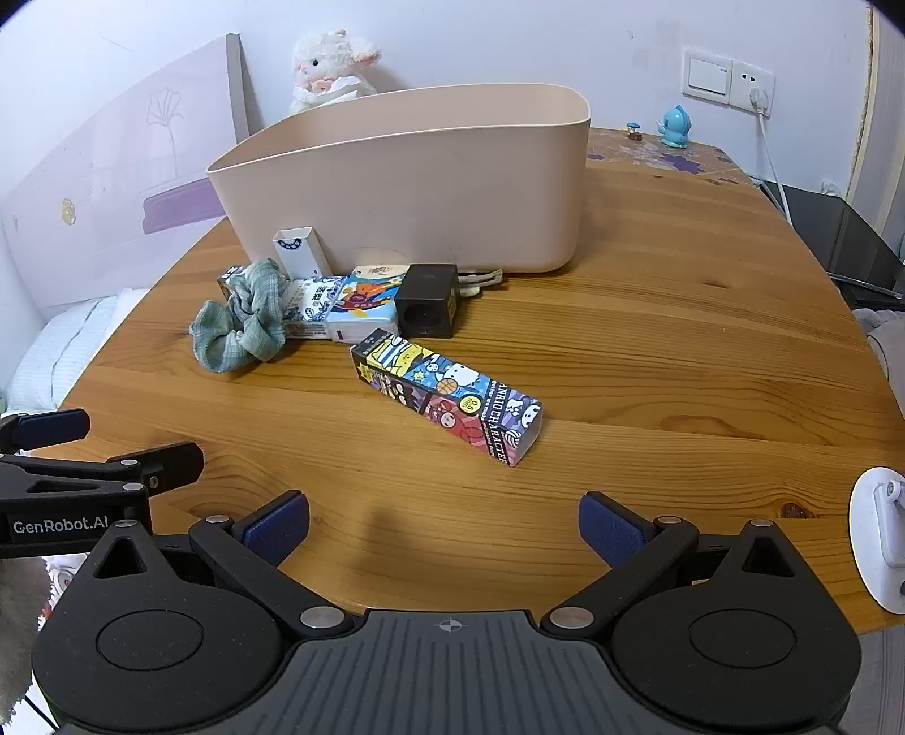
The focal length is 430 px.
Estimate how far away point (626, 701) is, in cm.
3.9
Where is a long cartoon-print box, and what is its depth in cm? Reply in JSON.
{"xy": [498, 419], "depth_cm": 19.5}
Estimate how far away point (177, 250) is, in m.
0.83
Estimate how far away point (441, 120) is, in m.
0.37
